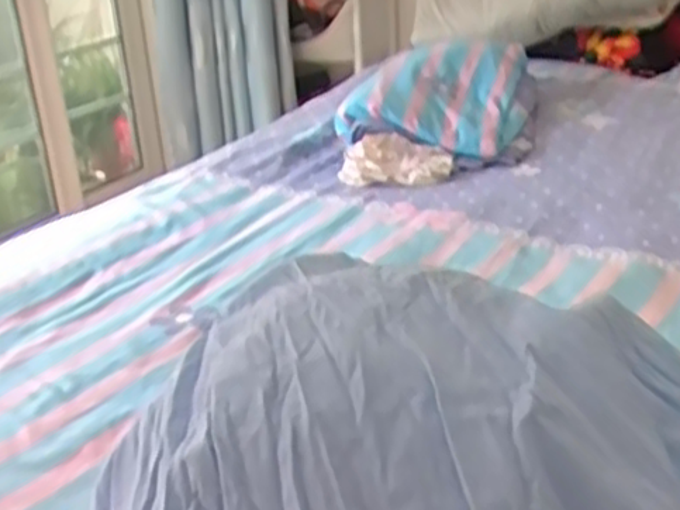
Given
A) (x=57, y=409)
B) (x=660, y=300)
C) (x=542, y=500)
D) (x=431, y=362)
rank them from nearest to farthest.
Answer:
(x=542, y=500)
(x=431, y=362)
(x=57, y=409)
(x=660, y=300)

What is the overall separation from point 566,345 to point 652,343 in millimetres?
59

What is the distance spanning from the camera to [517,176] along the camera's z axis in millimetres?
1176

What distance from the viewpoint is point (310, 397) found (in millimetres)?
380

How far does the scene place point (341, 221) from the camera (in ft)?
3.465

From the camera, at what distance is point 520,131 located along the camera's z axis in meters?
1.297

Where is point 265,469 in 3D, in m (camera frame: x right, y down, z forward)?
(-0.031, 0.090, 0.367)

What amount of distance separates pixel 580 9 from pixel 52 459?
1.223 m

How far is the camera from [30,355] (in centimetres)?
79.7

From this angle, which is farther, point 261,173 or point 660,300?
point 261,173

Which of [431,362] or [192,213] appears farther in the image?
[192,213]

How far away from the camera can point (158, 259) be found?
101.3cm

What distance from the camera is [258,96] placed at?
2223 millimetres

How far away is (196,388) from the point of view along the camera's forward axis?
422 mm

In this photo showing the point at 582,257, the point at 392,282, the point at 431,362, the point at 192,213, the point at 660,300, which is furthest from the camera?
the point at 192,213

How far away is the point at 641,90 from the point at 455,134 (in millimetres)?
449

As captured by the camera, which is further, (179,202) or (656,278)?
(179,202)

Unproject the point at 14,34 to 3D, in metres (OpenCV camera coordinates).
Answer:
(-0.839, -0.568, 2.237)

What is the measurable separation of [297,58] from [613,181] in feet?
4.125

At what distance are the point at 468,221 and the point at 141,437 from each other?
2.179 feet

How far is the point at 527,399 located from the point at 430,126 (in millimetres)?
907

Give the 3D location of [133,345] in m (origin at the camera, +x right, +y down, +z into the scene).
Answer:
(-0.192, 0.084, 0.810)

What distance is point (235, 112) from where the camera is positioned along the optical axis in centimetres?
224.4
